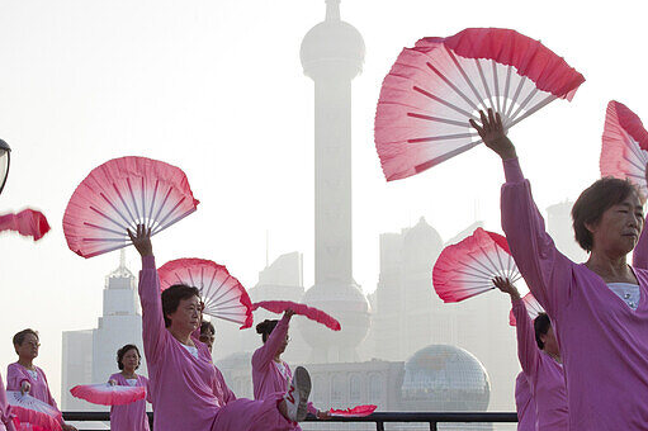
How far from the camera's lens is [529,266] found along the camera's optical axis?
4.53 meters

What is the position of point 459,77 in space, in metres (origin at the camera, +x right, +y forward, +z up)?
(0.53, 4.64, 0.54)

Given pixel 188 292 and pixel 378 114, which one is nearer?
pixel 378 114

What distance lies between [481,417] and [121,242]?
9077mm

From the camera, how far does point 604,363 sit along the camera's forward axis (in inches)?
172

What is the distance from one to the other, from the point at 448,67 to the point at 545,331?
4.10 meters

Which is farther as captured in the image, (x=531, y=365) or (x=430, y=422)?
(x=430, y=422)

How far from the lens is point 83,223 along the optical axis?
670cm

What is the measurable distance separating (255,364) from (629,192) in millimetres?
6066

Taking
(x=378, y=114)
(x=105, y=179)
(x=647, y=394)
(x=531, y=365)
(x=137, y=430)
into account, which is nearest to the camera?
(x=647, y=394)

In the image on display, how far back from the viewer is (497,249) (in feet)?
23.5

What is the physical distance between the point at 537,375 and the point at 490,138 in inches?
165

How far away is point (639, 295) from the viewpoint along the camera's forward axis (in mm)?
4487

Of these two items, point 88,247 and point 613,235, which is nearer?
point 613,235

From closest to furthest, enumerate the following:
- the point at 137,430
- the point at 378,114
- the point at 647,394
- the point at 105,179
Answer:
the point at 647,394, the point at 378,114, the point at 105,179, the point at 137,430

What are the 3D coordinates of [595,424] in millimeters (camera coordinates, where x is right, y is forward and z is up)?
(997, 4320, -775)

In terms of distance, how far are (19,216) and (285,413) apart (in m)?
2.26

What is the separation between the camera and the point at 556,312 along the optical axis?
178 inches

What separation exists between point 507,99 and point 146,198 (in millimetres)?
2686

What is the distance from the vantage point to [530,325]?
8.04 metres

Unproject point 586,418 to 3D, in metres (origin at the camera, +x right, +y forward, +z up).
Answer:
(0.97, 4.36, -0.76)

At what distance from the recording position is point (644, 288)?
4.56 meters

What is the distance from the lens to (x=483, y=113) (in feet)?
15.2
